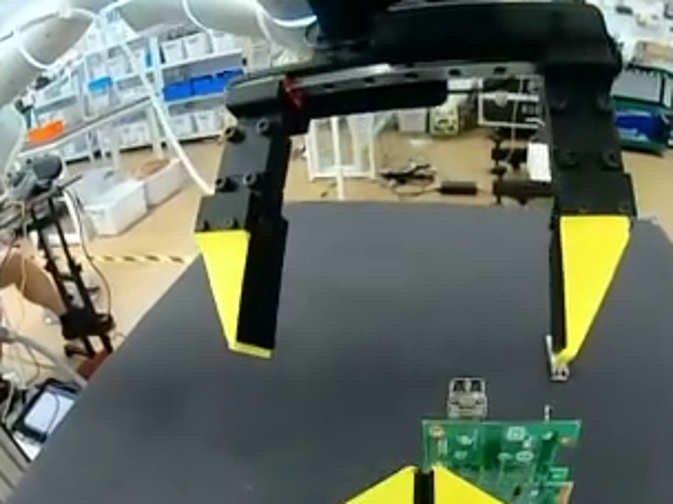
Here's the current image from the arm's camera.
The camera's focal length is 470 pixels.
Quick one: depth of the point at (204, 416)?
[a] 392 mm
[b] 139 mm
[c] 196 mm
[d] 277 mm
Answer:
[a] 392 mm
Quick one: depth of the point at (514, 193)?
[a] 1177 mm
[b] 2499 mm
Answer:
[b] 2499 mm
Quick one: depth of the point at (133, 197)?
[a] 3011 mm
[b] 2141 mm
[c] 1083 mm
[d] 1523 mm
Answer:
[a] 3011 mm
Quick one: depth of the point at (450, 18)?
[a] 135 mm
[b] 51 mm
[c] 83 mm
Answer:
[a] 135 mm
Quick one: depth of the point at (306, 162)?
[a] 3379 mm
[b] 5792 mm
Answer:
[a] 3379 mm
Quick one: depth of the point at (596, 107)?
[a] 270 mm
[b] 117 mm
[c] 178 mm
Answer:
[b] 117 mm
